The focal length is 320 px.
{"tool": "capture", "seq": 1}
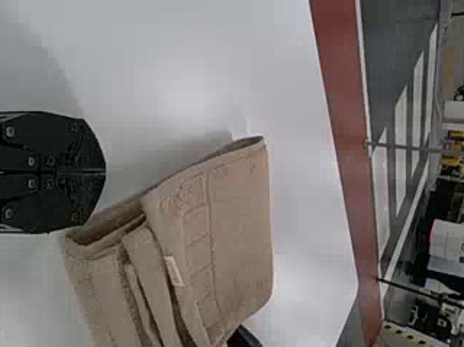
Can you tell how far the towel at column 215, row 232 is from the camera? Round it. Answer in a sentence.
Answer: That's 27 centimetres.
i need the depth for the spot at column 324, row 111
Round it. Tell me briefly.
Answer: Estimated at 49 centimetres.
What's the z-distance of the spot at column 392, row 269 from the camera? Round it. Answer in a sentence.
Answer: That's 565 centimetres.
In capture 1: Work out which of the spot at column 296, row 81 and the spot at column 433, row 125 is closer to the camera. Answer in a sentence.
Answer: The spot at column 296, row 81 is closer to the camera.
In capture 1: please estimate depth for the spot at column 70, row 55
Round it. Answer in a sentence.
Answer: The spot at column 70, row 55 sits about 18 centimetres away.
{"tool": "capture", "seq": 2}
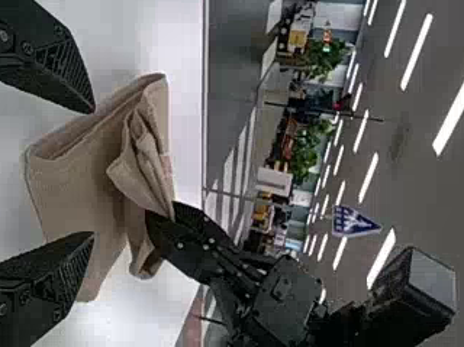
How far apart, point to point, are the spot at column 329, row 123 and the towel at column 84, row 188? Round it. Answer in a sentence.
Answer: That's roughly 1096 centimetres.
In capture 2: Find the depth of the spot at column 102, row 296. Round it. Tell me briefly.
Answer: Roughly 39 centimetres from the viewpoint.
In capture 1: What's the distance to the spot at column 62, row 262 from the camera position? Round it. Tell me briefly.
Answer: Approximately 20 centimetres.
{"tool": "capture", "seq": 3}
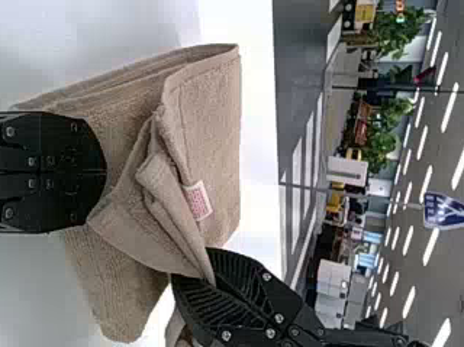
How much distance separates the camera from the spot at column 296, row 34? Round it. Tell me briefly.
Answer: Maybe 391 centimetres.
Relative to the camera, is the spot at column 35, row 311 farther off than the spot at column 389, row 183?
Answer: No
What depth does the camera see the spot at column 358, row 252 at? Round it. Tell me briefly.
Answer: About 910 centimetres.
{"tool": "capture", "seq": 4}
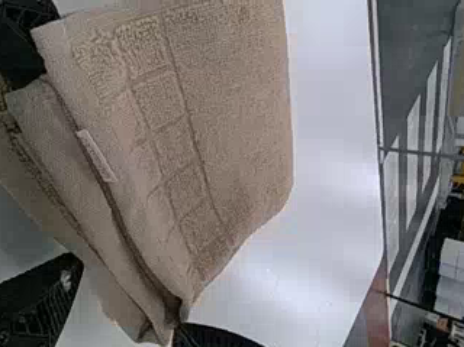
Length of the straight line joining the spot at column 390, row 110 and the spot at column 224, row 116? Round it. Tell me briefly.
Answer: About 367 centimetres.
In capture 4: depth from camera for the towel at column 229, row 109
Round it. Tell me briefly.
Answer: Approximately 23 centimetres.
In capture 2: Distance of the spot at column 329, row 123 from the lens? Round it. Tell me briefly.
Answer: About 1058 centimetres from the camera.
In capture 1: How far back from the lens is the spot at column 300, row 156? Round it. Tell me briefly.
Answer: Roughly 45 centimetres.
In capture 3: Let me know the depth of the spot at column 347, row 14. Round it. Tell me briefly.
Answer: Around 782 centimetres.
